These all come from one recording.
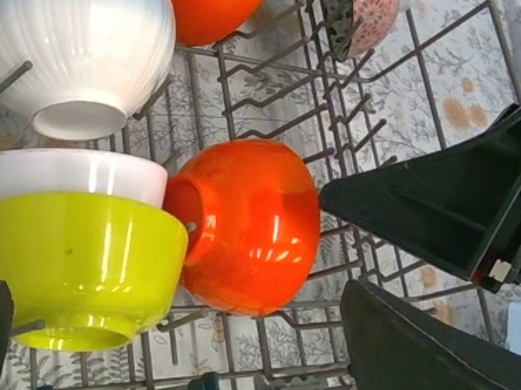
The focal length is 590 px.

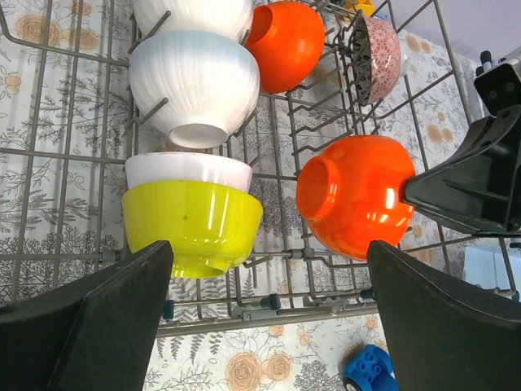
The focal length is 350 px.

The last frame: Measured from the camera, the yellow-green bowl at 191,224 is 9.6 inches away.
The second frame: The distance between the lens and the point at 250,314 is 11.5 inches.
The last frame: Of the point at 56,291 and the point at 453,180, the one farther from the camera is the point at 453,180.
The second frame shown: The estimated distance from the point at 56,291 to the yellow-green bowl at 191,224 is 5.9 inches.
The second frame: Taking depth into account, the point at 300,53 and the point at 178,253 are 10.3 inches apart.
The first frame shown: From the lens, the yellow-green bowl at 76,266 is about 9.5 inches away.
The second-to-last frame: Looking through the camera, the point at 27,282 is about 9.3 inches away.
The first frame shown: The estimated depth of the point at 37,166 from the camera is 10.1 inches.
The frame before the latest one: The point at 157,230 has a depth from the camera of 10.6 inches.
